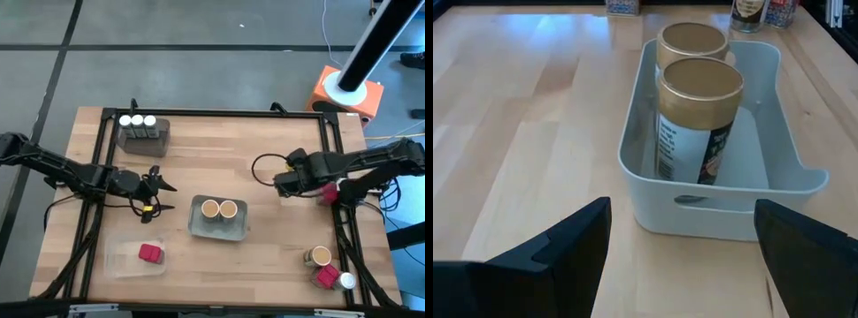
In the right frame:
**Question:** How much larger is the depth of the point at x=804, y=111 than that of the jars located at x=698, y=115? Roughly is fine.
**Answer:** 6 in

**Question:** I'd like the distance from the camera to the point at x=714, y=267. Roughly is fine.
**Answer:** 9 in

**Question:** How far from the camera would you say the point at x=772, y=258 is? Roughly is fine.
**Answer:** 4 in

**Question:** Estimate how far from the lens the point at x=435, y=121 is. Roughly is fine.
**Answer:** 14 in

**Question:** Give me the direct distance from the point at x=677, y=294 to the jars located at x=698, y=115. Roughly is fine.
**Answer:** 5 in

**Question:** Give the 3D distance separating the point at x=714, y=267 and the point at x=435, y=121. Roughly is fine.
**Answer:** 14 in

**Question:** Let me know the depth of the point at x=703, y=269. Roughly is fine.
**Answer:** 9 in

